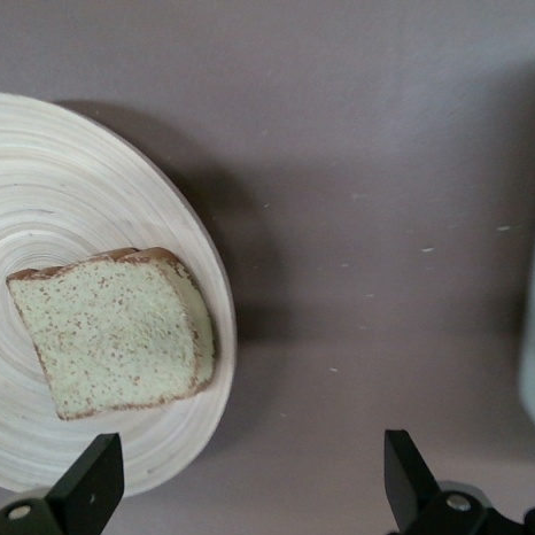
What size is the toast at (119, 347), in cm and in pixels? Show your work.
True size: about 11.4 cm
Edges: (98, 253), (133, 409)
Apparent size = sqrt((133 - 98)^2 + (409 - 253)^2) = 160 px
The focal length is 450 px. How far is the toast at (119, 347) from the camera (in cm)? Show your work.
Depth = focal length * true size / apparent size = 450 * 11.4 / 160 = 32.1 cm
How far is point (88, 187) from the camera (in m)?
0.29
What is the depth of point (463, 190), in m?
0.28
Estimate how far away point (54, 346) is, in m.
0.32
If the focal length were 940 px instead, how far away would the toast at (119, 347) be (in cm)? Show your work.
Depth = focal length * true size / apparent size = 940 * 11.4 / 160 = 67.0 cm
